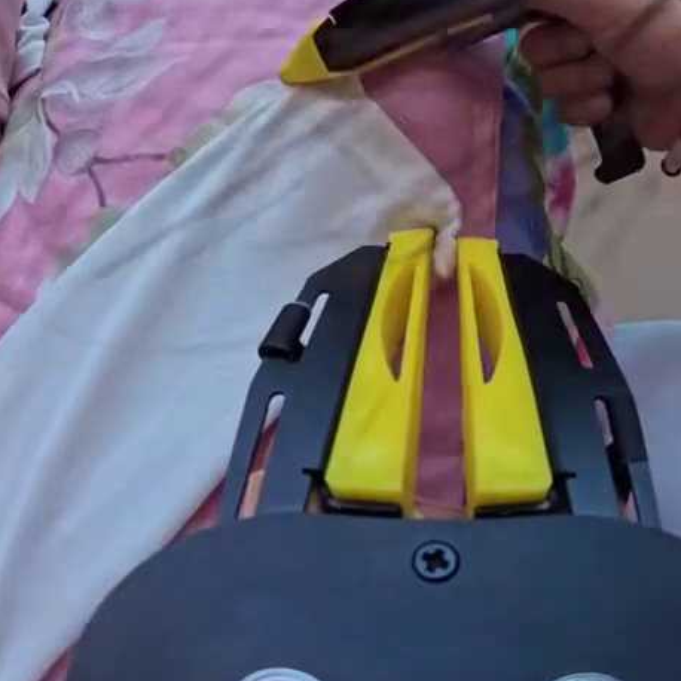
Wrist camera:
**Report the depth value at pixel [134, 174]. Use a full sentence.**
Pixel [134, 174] lies at roughly 20.8 cm from the camera.

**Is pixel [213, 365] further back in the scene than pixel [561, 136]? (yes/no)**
no

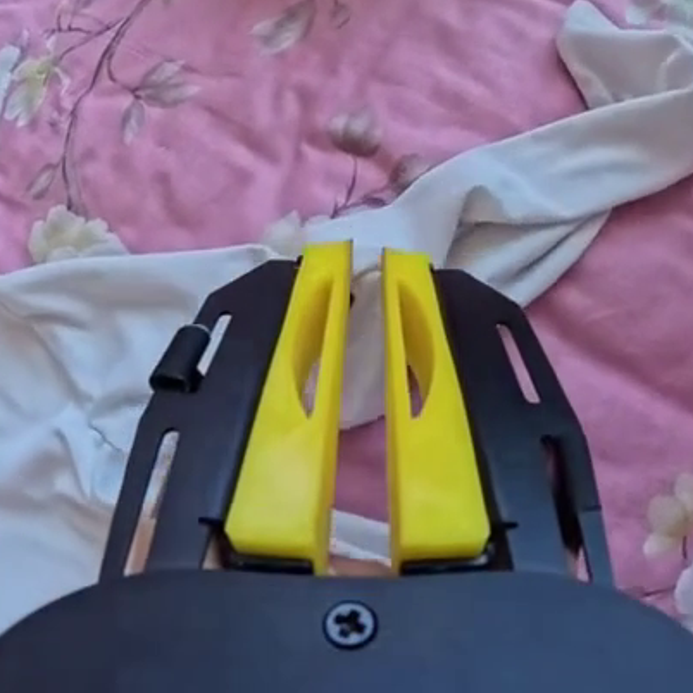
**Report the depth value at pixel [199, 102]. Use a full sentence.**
Pixel [199, 102] lies at roughly 30.3 cm from the camera.

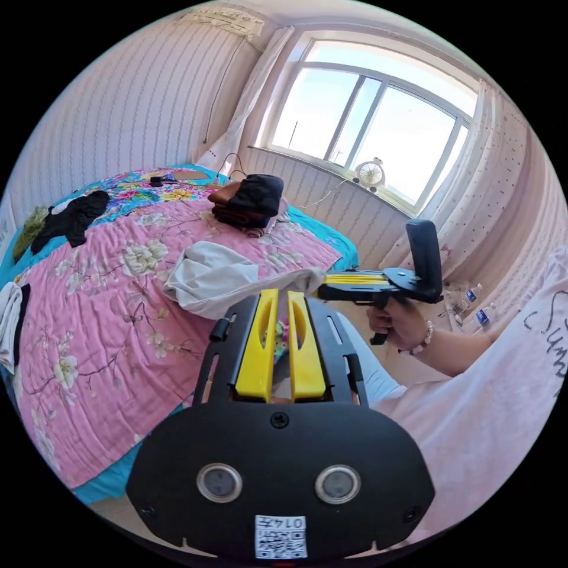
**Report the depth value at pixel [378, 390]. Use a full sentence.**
Pixel [378, 390] lies at roughly 32.5 cm from the camera.

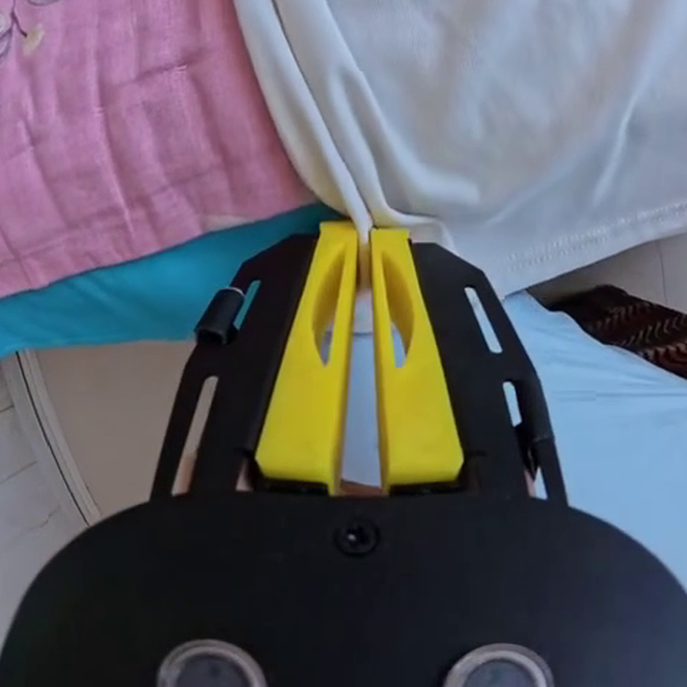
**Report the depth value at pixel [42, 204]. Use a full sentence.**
Pixel [42, 204] lies at roughly 18.7 cm from the camera.

